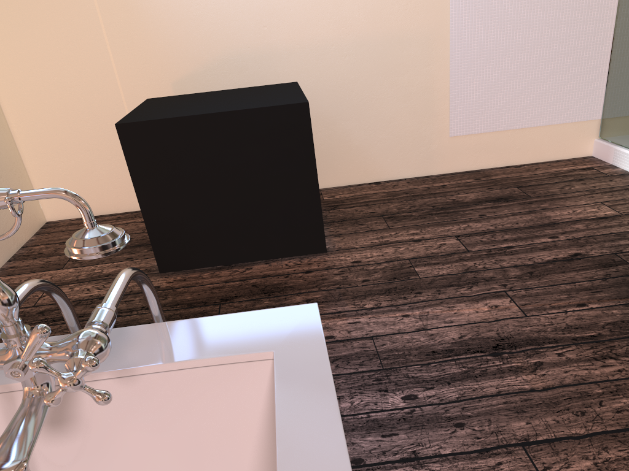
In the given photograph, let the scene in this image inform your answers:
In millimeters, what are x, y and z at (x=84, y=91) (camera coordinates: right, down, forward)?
(-1434, -1037, 3392)

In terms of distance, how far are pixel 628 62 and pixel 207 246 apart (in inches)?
112

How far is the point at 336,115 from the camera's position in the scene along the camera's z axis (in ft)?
11.8

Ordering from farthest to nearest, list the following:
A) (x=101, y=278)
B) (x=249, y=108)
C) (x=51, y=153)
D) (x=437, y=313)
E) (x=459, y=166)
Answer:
(x=459, y=166)
(x=51, y=153)
(x=101, y=278)
(x=249, y=108)
(x=437, y=313)

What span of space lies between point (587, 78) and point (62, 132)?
347 cm

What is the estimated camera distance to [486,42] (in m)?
3.49

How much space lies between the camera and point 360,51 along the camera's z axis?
3.45 meters

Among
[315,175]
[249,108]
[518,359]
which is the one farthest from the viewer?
[315,175]

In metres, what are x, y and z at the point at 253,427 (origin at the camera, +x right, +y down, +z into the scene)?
(-0.10, 0.30, 0.94)

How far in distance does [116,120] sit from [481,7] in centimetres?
241

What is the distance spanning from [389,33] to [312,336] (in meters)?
2.97

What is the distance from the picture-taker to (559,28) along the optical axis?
3488 mm

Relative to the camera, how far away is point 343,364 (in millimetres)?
1947

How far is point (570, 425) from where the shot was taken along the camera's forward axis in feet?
5.18

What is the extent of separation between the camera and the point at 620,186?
3.29 meters

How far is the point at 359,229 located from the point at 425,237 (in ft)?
1.28

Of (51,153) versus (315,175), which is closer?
(315,175)

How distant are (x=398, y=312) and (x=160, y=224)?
4.08ft

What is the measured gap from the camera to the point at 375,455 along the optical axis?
1.56 m

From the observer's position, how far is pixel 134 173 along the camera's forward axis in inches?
99.8

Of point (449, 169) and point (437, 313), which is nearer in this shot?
point (437, 313)

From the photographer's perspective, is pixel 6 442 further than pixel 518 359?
No

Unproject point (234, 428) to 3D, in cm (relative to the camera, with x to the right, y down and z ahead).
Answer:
(-14, 30, 94)
